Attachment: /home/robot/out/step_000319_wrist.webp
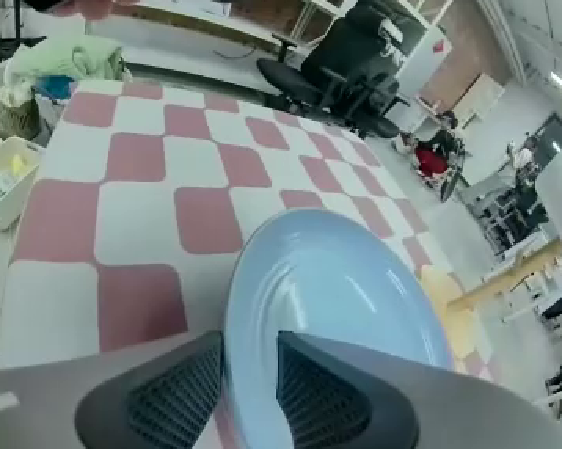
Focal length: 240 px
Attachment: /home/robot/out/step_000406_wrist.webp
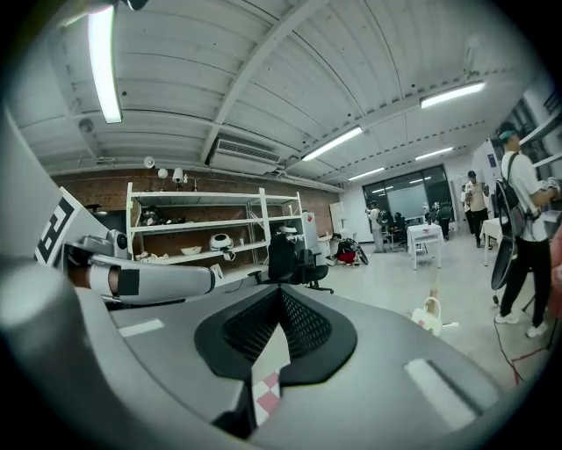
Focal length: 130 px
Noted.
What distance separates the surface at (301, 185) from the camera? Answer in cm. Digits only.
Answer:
398
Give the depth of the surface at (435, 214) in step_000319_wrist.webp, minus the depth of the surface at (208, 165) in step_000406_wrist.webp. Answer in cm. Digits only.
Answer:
37
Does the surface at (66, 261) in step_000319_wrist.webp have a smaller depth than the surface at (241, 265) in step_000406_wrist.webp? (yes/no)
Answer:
Yes
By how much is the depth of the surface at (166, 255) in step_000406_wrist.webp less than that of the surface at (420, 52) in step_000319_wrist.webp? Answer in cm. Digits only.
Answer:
65
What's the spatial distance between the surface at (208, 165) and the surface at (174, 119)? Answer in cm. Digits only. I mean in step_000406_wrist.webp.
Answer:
97
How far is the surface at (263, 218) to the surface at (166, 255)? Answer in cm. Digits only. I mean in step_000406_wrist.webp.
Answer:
154
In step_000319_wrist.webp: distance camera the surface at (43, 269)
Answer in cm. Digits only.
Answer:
12
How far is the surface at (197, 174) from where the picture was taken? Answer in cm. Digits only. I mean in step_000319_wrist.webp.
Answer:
25
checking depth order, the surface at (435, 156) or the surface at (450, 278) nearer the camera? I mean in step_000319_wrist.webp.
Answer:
surface at (450, 278)
